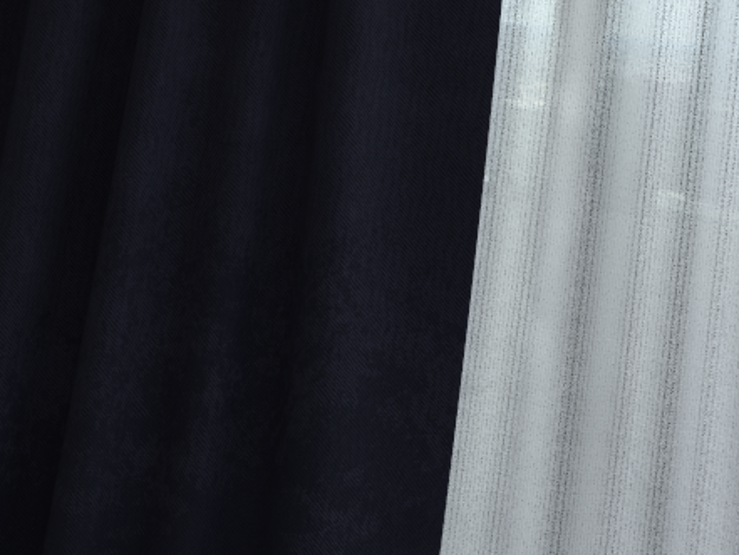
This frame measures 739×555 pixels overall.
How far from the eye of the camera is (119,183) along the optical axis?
7.07 feet

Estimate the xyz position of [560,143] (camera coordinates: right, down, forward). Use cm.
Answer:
(28, -20, 223)

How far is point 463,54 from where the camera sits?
2.16m

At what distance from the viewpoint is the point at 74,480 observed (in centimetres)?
216

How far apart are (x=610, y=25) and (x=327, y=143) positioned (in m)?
0.44

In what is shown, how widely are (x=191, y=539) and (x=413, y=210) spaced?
57 centimetres

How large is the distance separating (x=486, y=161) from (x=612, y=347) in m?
0.32

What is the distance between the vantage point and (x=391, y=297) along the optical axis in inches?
85.7

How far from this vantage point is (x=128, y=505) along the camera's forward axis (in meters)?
2.23

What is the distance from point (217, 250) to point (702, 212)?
698 millimetres

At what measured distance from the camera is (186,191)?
2207 mm

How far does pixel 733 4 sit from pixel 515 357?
0.61 metres

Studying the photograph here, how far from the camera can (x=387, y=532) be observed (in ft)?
7.17

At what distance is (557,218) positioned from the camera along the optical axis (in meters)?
2.22

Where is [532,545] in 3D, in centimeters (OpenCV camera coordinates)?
(23, 38, 222)

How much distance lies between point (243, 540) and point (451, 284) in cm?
49

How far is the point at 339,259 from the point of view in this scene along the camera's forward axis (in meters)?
2.15

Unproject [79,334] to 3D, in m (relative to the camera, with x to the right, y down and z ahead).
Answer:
(-0.44, 0.09, 2.26)
